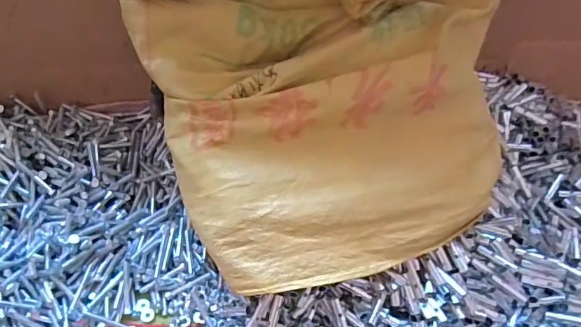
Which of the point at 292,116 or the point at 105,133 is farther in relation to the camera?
the point at 105,133

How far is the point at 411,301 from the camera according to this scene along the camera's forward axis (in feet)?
1.54

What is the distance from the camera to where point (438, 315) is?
0.46m

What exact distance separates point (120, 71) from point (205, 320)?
367 millimetres

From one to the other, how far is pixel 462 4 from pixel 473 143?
13.8cm

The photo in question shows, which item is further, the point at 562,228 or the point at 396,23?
the point at 562,228

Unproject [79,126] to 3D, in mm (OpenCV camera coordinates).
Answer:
(-287, -48, 595)

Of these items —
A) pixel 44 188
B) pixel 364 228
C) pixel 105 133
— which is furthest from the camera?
pixel 105 133

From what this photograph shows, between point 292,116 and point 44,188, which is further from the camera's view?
point 44,188

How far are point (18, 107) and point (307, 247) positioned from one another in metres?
0.42

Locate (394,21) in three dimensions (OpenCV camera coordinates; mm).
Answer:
(100, -137, 471)

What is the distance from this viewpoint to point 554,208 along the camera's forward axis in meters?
0.57

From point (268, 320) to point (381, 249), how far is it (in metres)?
0.14

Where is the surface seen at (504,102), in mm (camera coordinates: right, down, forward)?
(269, -73, 611)

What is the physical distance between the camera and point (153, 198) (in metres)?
0.54

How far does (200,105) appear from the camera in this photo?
44.9cm

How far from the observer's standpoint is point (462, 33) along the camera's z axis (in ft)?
1.57

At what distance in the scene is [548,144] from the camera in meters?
0.61

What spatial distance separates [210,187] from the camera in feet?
1.44

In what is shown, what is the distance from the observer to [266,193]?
438 millimetres

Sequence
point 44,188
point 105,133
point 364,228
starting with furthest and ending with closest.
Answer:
point 105,133 → point 44,188 → point 364,228

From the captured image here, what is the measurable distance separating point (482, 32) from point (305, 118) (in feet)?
0.69

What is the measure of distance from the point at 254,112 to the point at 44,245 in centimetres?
28.1
